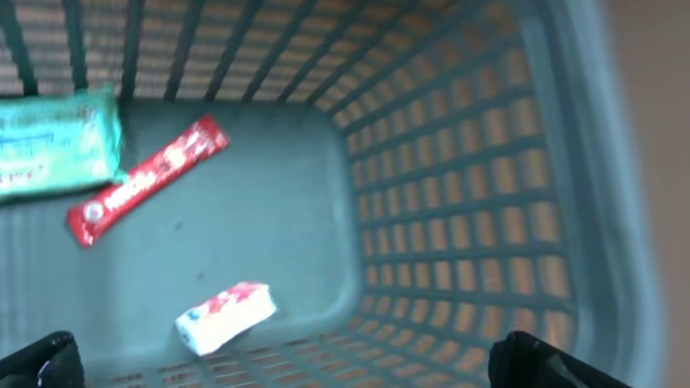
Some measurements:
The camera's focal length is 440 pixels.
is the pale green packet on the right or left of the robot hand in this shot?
left
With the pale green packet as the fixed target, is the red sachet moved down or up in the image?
up
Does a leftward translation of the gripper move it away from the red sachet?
no
